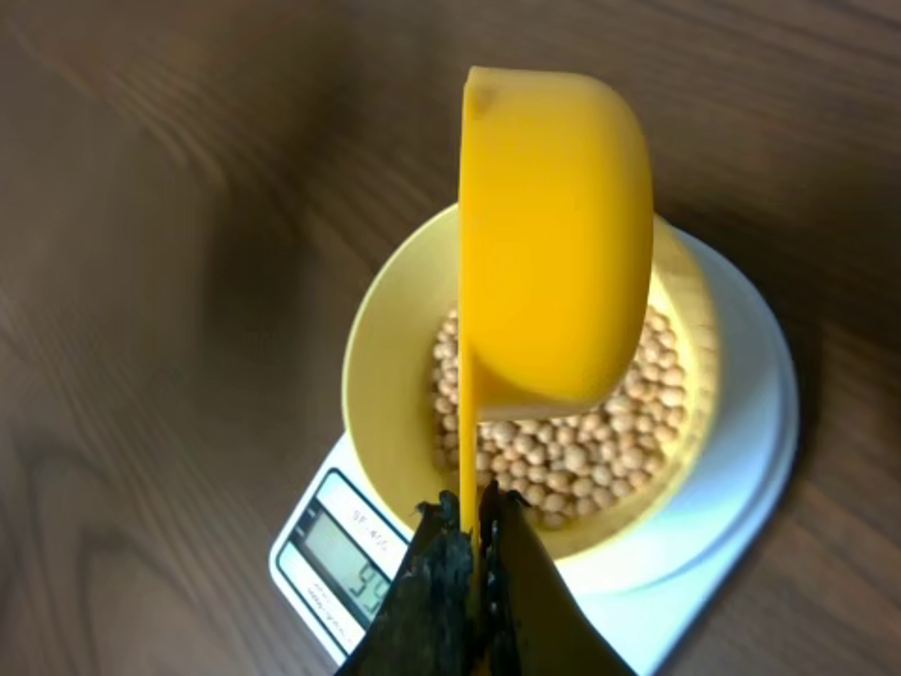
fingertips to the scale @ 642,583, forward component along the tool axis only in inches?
2.8 in.
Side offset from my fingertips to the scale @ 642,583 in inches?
Right by 2.3 in.
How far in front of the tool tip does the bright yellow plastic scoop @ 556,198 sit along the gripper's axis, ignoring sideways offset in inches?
0.9 in.
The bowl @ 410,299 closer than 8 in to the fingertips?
Yes.
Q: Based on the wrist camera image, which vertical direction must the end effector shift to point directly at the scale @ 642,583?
Down.
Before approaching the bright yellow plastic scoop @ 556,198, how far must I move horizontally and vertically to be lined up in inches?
Right by 0.6 in; up by 2.0 in.
